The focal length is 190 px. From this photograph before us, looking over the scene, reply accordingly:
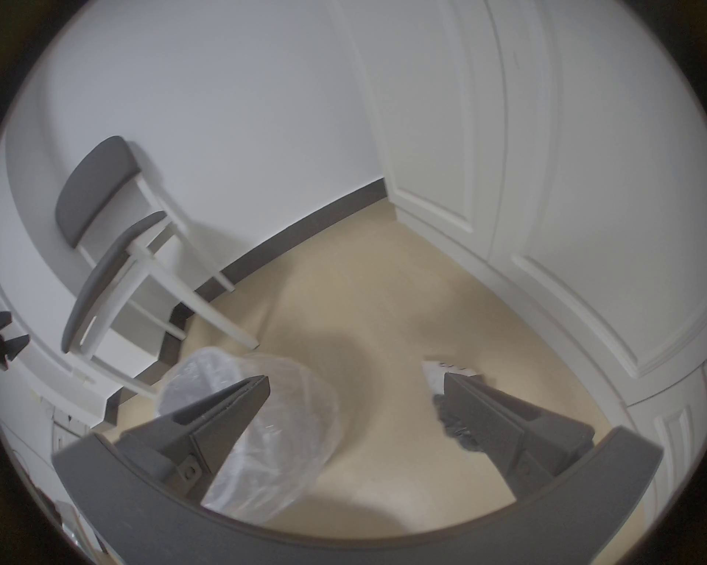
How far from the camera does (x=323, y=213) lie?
2.515 feet

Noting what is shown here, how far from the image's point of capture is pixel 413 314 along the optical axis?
0.43 meters

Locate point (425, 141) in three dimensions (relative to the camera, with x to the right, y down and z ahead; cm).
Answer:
(14.4, -28.5, 31.3)

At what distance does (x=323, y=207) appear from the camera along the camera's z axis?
75.2cm

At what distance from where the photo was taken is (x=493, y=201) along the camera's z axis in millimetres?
258

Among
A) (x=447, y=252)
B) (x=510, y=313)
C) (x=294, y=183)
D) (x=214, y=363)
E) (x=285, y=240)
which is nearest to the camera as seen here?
(x=214, y=363)

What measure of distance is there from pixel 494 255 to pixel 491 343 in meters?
0.18

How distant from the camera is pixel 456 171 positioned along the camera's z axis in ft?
0.98

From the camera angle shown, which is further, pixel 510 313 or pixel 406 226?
pixel 406 226

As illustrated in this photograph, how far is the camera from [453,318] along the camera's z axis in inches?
15.43

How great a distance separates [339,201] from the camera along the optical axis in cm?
76.2

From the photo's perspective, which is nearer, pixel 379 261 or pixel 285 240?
pixel 379 261

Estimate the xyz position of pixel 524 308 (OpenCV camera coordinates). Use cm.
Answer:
(35.0, 5.1, 30.6)

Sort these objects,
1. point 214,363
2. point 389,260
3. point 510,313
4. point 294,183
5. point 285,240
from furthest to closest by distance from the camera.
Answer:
point 285,240 > point 294,183 > point 389,260 > point 510,313 > point 214,363

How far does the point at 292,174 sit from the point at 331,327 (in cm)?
55.9

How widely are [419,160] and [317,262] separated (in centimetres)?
46.0

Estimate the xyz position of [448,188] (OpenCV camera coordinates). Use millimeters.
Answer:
(195, -195, 342)

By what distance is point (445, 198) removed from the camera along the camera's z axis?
370 mm

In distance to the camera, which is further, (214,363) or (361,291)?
(361,291)

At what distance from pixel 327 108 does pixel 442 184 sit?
0.52 meters

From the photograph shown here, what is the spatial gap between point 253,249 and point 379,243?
0.52 meters

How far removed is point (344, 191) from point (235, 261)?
54.6 centimetres

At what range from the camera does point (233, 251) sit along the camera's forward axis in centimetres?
69.9
